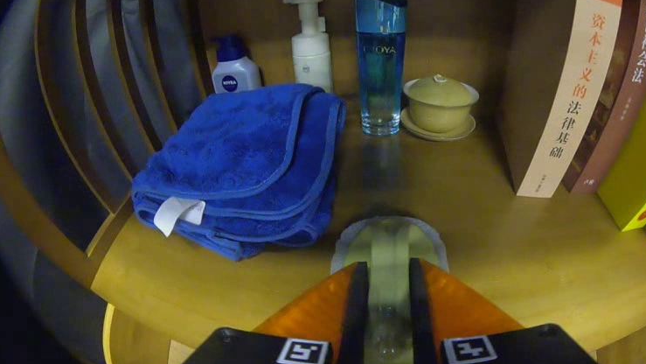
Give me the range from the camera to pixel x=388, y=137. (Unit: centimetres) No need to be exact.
About 33 cm
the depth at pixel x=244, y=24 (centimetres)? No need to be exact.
About 32 cm
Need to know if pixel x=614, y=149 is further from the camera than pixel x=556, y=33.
Yes
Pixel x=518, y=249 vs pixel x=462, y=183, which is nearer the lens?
Pixel x=518, y=249
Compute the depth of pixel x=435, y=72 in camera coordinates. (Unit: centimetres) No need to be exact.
About 32 cm
